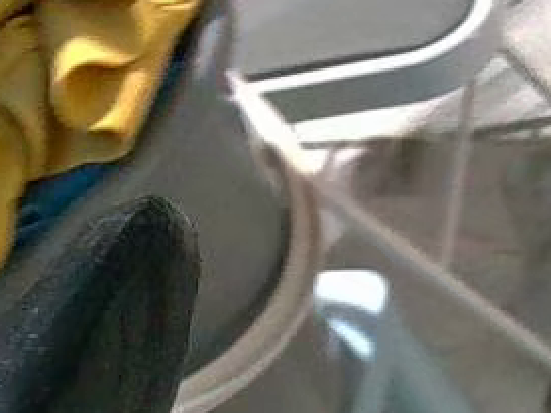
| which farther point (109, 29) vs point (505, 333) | point (505, 333) |
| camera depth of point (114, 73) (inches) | 12.8 |
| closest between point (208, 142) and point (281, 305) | point (208, 142) |
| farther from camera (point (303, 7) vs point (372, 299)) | point (303, 7) |
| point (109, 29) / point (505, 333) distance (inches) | 22.5 |
